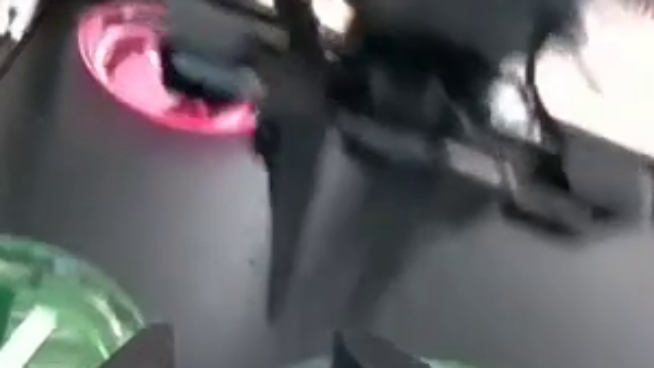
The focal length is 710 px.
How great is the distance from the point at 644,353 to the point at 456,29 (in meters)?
0.37

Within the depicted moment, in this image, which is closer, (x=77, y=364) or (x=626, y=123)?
(x=77, y=364)

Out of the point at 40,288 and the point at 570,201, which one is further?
the point at 40,288

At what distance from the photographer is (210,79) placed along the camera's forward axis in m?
0.28

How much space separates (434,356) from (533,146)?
198mm

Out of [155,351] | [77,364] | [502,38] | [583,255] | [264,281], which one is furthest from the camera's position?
[583,255]

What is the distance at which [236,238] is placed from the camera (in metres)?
0.43

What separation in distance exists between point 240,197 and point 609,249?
1.059 feet

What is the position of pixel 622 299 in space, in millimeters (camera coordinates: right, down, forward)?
(215, 88, 572)

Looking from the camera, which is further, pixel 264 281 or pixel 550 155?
pixel 264 281

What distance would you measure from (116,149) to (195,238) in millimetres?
86

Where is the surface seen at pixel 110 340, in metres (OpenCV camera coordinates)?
(-0.104, 0.075, 0.325)

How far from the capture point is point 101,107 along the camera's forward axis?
1.549ft

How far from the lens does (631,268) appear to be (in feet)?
2.01

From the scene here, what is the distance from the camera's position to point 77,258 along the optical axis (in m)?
0.36

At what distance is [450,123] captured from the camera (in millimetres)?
268

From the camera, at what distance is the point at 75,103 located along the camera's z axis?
465 millimetres

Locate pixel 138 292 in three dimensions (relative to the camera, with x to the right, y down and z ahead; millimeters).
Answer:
(-100, 58, 365)

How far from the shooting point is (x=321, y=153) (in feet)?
0.86

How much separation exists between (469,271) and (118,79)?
0.28m

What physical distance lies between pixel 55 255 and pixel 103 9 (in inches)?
10.92

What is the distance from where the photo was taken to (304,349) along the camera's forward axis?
0.39 metres

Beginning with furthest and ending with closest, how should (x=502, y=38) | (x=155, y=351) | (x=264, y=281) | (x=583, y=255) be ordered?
1. (x=583, y=255)
2. (x=264, y=281)
3. (x=502, y=38)
4. (x=155, y=351)
